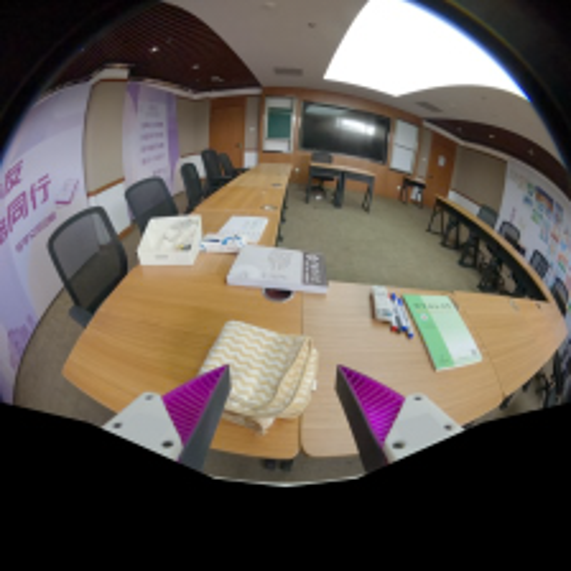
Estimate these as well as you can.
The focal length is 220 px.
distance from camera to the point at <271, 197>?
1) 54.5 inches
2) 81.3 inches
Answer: 1) 54.5 inches
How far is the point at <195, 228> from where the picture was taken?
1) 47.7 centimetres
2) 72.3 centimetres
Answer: 2) 72.3 centimetres
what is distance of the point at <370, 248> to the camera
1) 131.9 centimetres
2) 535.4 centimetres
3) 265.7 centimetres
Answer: 3) 265.7 centimetres
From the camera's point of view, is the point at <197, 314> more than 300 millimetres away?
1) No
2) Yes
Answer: 2) Yes
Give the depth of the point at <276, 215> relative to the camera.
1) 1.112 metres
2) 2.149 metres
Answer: 1) 1.112 metres
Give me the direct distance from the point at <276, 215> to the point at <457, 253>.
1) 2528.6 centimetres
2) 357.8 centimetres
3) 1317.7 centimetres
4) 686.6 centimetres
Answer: 2) 357.8 centimetres
